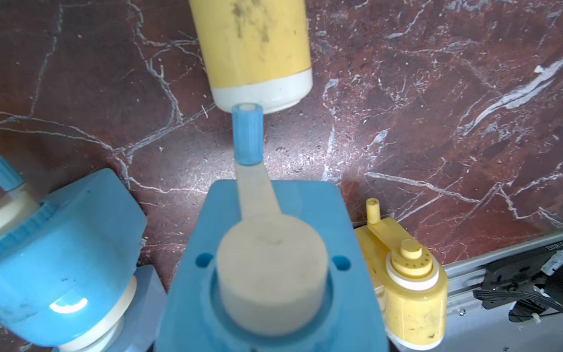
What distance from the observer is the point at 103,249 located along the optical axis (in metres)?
0.14

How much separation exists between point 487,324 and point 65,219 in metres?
0.51

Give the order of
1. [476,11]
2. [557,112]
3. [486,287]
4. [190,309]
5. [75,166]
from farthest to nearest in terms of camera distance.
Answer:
[486,287]
[557,112]
[476,11]
[75,166]
[190,309]

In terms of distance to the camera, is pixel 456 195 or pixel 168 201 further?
pixel 456 195

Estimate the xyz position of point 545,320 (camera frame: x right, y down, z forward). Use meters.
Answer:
(0.402, 0.205, 0.409)

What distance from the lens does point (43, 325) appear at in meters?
0.12

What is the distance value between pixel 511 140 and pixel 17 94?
40.1cm

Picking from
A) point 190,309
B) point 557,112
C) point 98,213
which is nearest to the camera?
point 190,309

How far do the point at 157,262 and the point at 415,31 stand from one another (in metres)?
0.27

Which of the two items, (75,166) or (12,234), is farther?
(75,166)

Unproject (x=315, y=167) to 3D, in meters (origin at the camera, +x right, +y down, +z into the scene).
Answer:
(0.029, -0.007, 0.218)

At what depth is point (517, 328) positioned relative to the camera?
40.0 centimetres

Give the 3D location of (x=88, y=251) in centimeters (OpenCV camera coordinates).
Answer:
(-10.2, 3.7, 12.9)

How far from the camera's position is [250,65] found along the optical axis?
9.5 cm

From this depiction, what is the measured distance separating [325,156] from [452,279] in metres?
0.24

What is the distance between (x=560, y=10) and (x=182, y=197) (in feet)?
1.10

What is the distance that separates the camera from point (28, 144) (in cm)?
16.1

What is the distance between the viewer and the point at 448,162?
24.9 cm

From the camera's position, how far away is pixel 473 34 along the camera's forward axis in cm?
20.2

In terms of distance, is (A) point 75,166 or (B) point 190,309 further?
(A) point 75,166

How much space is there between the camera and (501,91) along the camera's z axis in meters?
0.23

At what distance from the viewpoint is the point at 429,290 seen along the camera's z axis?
0.18 meters

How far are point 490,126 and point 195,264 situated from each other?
11.19 inches
